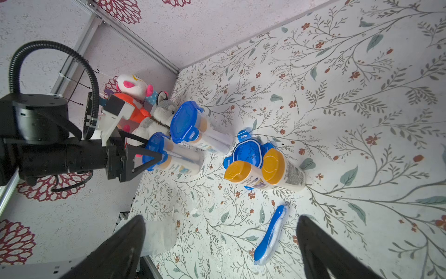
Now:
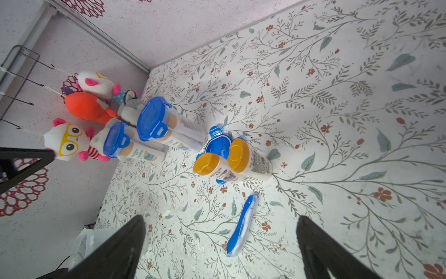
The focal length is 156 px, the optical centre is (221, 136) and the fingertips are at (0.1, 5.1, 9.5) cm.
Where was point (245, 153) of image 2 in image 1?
[280, 165]
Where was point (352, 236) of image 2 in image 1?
[404, 266]
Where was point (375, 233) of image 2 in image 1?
[435, 268]
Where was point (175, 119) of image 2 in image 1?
[205, 123]
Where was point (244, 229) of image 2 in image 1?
[273, 239]
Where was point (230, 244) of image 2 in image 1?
[258, 252]
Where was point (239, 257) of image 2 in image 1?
[266, 266]
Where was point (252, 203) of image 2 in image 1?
[282, 214]
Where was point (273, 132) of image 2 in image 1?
[307, 140]
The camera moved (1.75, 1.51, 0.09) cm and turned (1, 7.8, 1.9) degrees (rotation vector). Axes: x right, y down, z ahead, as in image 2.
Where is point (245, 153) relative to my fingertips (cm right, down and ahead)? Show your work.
In image 1: (280, 165)
Lens distortion: small
With the camera's turn undone = (280, 165) rotated by (-1, -7.8, -1.9) degrees = (258, 165)
Disparity in x = 258 - 245 = 13 px
Pixels from centre = 258 - 221 = 37 px
Depth = (focal length * move right - pixels from centre * move ahead) / disparity = (156 * 1.75 - 37 * 0.09) / 13 = (273 - 3.33) / 13 = 269.67 / 13 = 20.7 cm
Right of the camera ≈ 3.2 cm
Down from the camera ≈ 2.1 cm
Offset = (right, down, depth) - fingertips = (3.2, 2.1, 20.7) - (0.1, 5.1, 9.5) = (3.1, -3.0, 11.2) cm
Between the fingers? no
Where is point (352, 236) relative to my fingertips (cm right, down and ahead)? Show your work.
In image 1: (404, 266)
Lens distortion: small, but non-square pixels can throw off triangulation
Estimated depth ≈ 20.7 cm
Right of the camera ≈ 17.5 cm
Down from the camera ≈ 12.4 cm
Offset = (right, down, depth) - fingertips = (17.5, 12.4, 20.7) - (0.1, 5.1, 9.5) = (17.4, 7.3, 11.2) cm
Between the fingers? no
